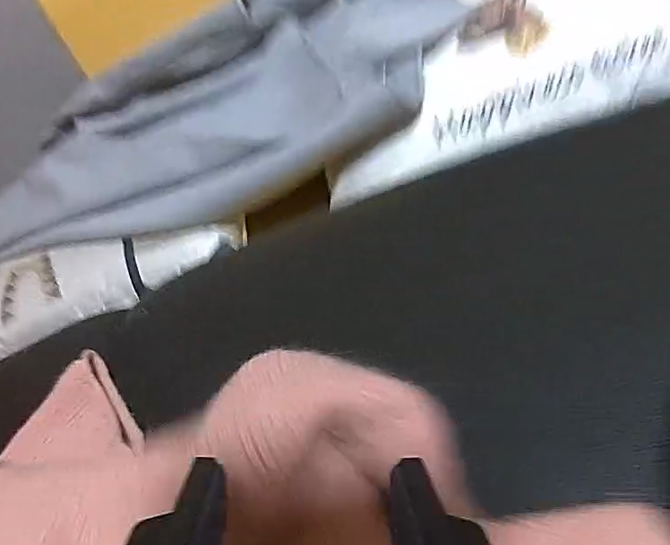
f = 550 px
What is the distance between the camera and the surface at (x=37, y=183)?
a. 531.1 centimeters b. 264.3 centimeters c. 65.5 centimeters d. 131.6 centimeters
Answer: c.
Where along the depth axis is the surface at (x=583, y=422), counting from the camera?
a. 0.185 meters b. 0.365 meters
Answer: a.
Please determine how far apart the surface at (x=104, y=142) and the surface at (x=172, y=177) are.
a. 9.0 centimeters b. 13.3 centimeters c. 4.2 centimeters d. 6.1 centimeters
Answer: b.
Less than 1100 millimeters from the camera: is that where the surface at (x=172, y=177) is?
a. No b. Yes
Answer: b.
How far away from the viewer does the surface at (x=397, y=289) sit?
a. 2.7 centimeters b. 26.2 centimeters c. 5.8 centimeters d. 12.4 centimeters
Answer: b.
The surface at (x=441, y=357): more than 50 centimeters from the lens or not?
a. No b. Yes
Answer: a.
